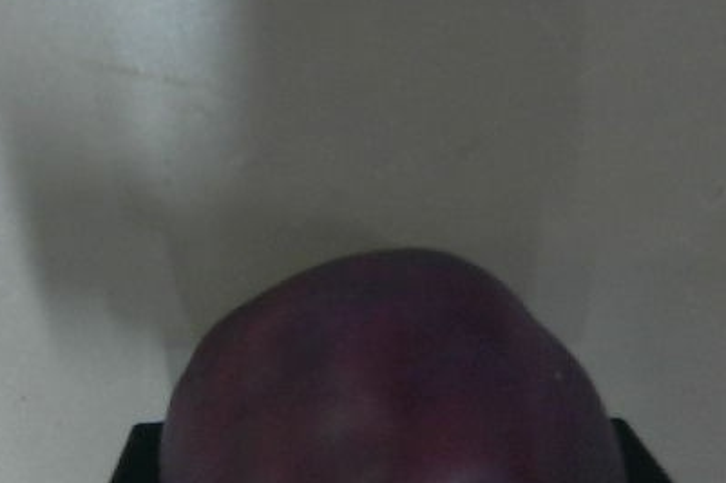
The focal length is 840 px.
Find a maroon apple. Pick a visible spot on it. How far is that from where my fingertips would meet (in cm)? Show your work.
Where the fingertips would meet: at (375, 454), depth ≈ 16.0 cm
Maroon apple: at (381, 422), depth ≈ 11.8 cm
Forward = object depth − fingertip depth = 11.8 − 16.0 = -4.2 cm
Right of the fingertips ≈ -0.3 cm
Down from the fingertips ≈ -2.0 cm
Total distance = √(forward² + right² + down²) = √((-4.2)² + (-0.3)² + (-2.0)²) = 4.7 cm
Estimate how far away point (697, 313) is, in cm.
16.2
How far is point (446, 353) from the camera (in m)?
0.126
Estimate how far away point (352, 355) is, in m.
0.126
